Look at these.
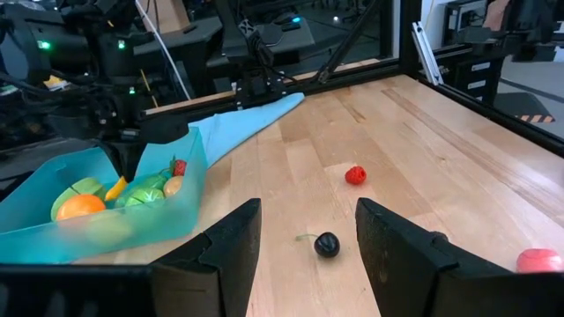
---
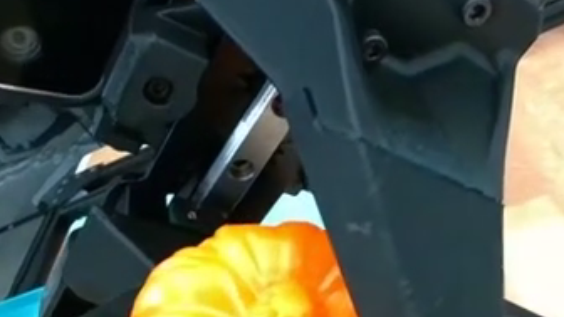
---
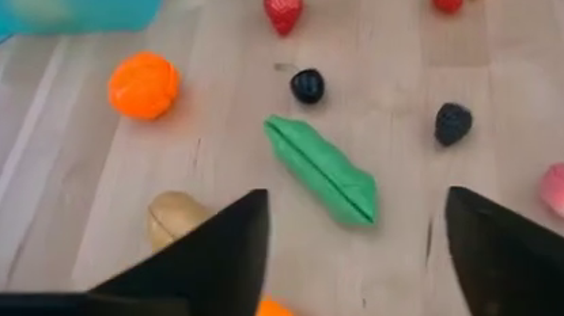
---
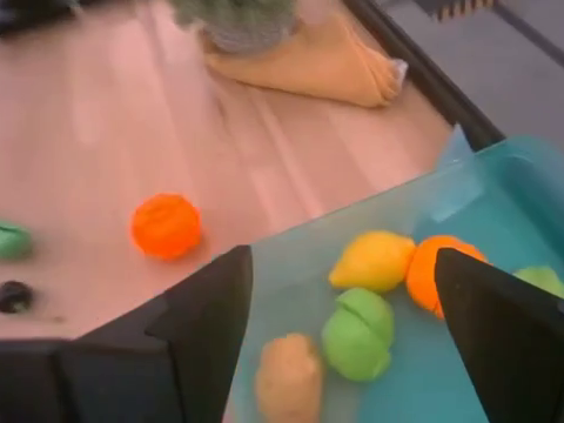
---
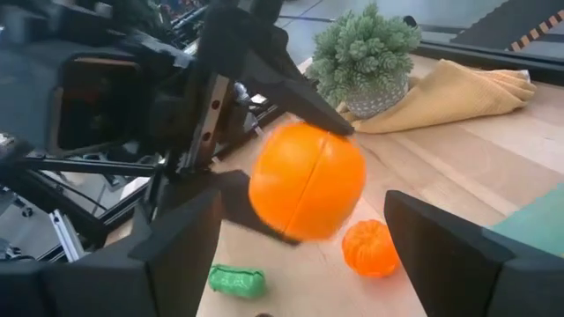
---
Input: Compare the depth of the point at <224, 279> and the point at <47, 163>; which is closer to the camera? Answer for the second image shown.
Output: point at <224, 279>
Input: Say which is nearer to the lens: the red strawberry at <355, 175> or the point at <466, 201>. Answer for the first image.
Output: point at <466, 201>
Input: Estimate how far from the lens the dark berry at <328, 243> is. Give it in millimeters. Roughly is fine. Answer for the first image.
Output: 278
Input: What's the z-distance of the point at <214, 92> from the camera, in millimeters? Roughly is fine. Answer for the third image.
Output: 341
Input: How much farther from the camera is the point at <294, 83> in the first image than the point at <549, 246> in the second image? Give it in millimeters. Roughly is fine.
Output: 375
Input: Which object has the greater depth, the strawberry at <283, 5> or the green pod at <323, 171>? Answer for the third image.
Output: strawberry
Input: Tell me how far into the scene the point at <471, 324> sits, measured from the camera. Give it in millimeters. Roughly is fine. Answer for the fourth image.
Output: 85
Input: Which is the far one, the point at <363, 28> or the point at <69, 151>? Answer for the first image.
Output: point at <69, 151>
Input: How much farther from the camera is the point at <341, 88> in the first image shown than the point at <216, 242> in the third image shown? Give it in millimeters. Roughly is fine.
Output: 594
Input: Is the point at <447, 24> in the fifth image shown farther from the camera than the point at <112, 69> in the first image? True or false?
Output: True.
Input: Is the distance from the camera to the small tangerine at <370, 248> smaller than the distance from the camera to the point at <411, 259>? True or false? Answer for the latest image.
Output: False.
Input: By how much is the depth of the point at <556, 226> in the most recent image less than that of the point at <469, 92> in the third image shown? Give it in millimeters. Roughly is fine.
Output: 103
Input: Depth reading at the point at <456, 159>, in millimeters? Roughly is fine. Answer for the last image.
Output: 309
